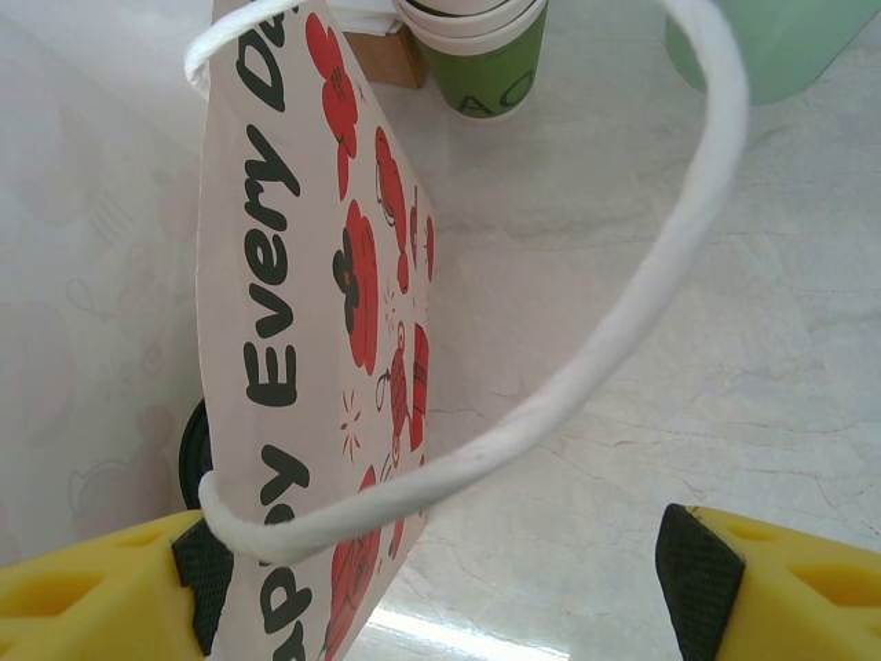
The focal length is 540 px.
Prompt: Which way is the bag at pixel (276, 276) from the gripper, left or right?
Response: Relative to my fingers, the bag at pixel (276, 276) is on my left.

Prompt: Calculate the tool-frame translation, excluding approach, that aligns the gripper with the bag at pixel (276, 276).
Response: To center the bag at pixel (276, 276) on the tool axis, the gripper moves 3.5 centimeters left and 3.3 centimeters up.

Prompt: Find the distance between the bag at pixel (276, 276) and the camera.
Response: The distance between the lens and the bag at pixel (276, 276) is 11.2 centimeters.

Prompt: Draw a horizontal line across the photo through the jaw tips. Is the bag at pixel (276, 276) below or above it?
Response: The bag at pixel (276, 276) appears above the jaw tips in the photo.

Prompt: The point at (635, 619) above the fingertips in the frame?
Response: No.

